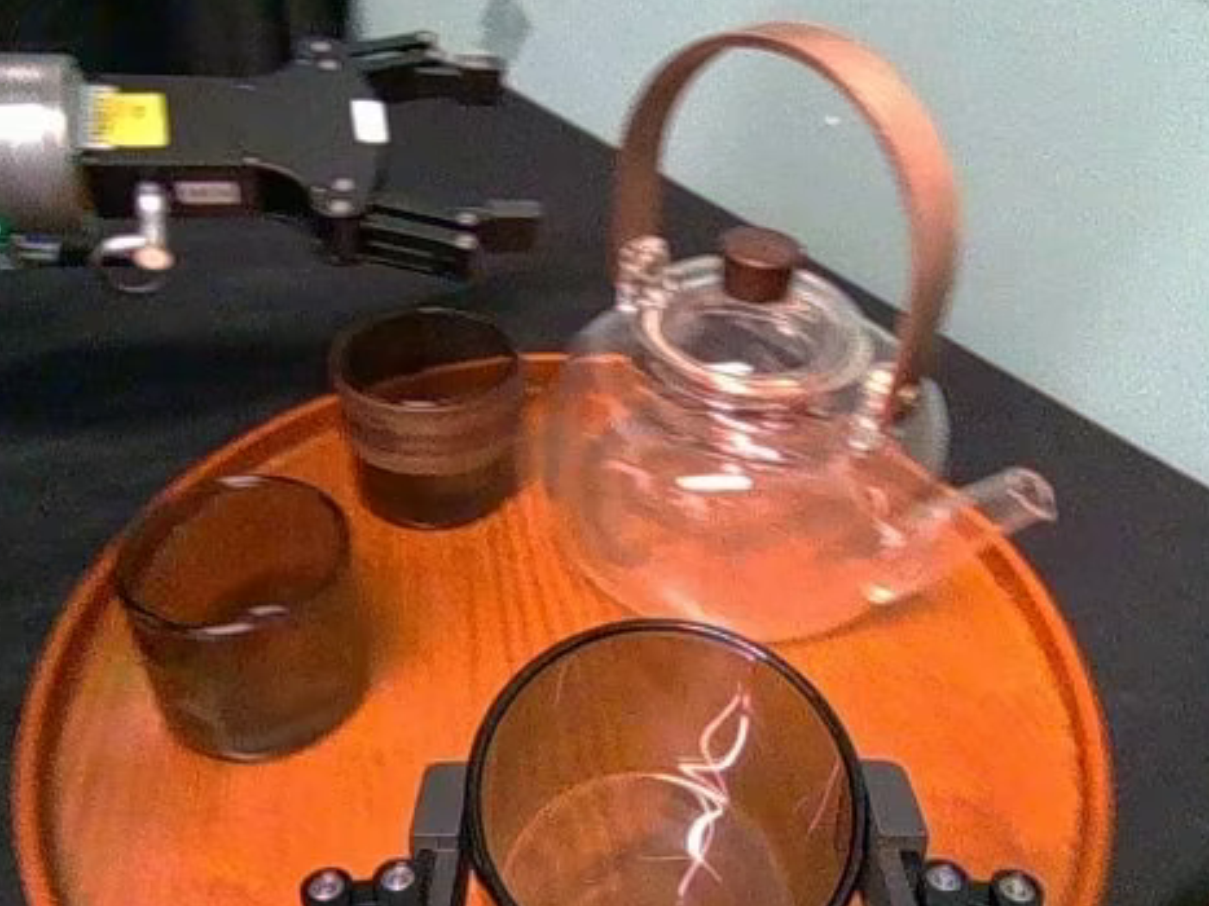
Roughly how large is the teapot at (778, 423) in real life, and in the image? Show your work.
True size ≈ 18.8 cm
Opposite edges: (665, 62), (841, 625)
Apparent size = sqrt((841 - 665)^2 + (625 - 62)^2) = 590 px
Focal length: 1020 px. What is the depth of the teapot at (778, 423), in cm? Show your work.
Distance = focal length * true size / apparent size = 1020 * 18.8 / 590 = 32.5 cm
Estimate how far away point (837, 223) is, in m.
0.583
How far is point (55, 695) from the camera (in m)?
0.313
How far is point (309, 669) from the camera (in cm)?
29.5
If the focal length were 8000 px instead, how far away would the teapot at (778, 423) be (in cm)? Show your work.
Distance = focal length * true size / apparent size = 8000 * 18.8 / 590 = 254.9 cm
